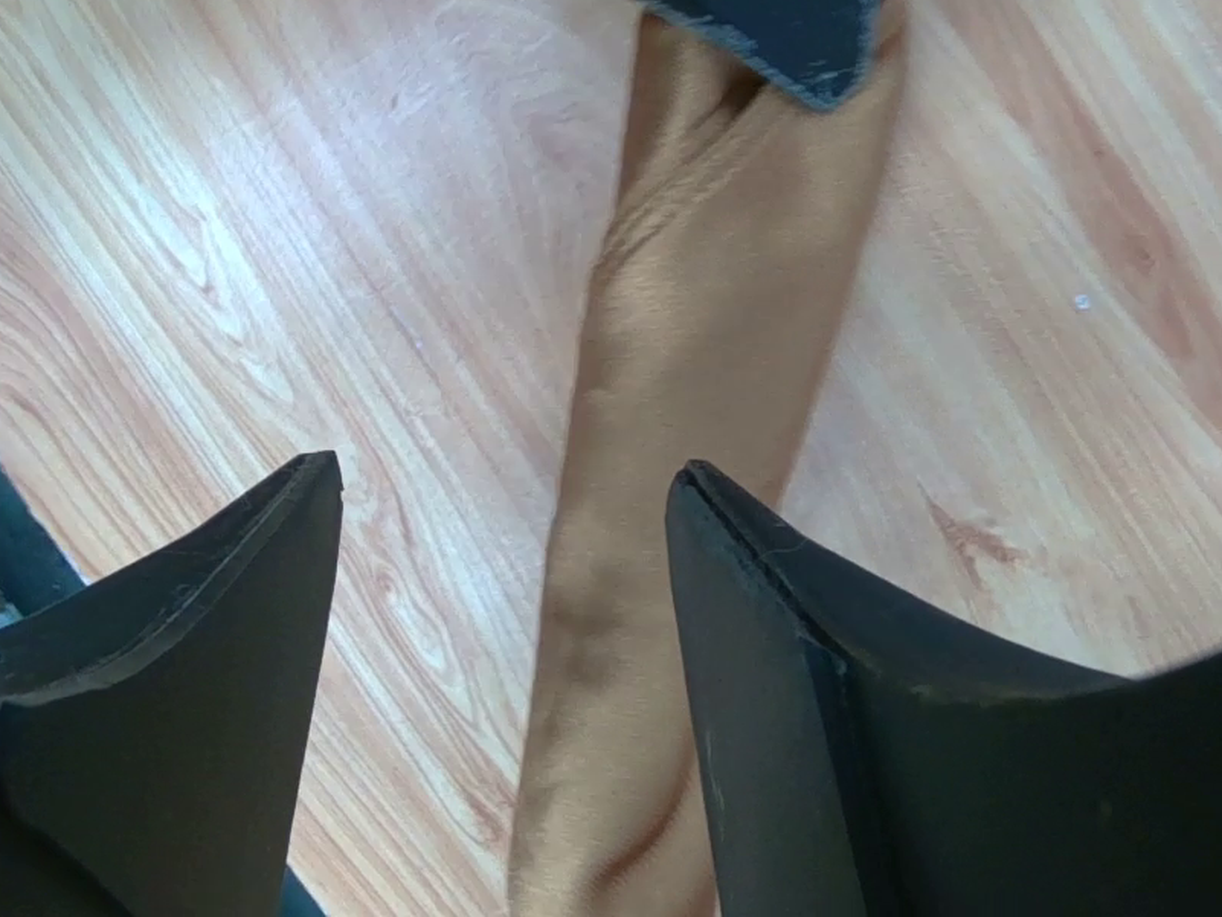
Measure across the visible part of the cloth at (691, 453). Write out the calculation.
Actual size ≈ 5.2 cm
Edges: (569, 430), (788, 472)
Size in pixels = √((788 − 569)² + (472 − 430)²) = 223 px
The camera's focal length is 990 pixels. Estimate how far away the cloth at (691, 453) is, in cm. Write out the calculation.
Distance from the camera = focal length × actual size ÷ size in pixels = 990 × 5.2 ÷ 223 = 23.1 cm
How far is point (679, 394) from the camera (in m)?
0.220
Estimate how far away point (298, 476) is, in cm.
13.2
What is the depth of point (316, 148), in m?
0.238
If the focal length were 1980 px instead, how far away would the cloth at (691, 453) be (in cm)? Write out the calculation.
Distance from the camera = focal length × actual size ÷ size in pixels = 1980 × 5.2 ÷ 223 = 46.2 cm
